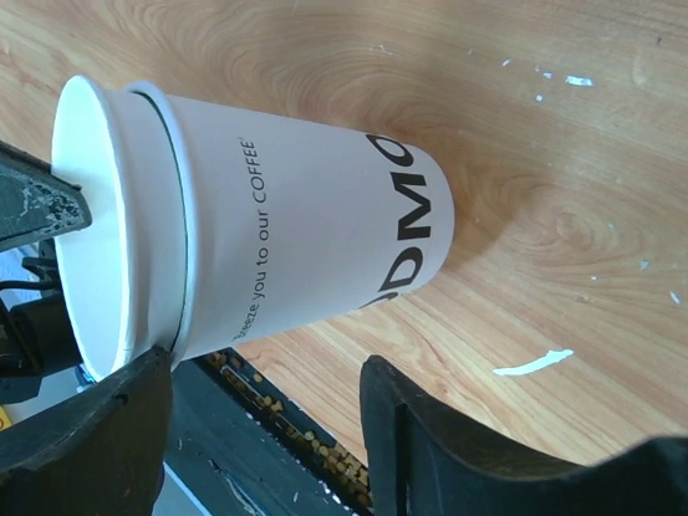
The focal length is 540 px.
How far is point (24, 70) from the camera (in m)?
0.454
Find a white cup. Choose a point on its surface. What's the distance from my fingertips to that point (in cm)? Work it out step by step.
Where the fingertips would meet: at (264, 360), depth ≈ 14.9 cm
White cup: at (274, 218), depth ≈ 14.7 cm
Forward = object depth − fingertip depth = 14.7 − 14.9 = -0.2 cm
Right of the fingertips ≈ 0.3 cm
Down from the fingertips ≈ -3.9 cm
Straight-line distance = √(forward² + right² + down²) = √((-0.2)² + 0.3² + (-3.9)²) = 3.9 cm
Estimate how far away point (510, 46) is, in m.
0.190
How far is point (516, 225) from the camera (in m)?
0.205
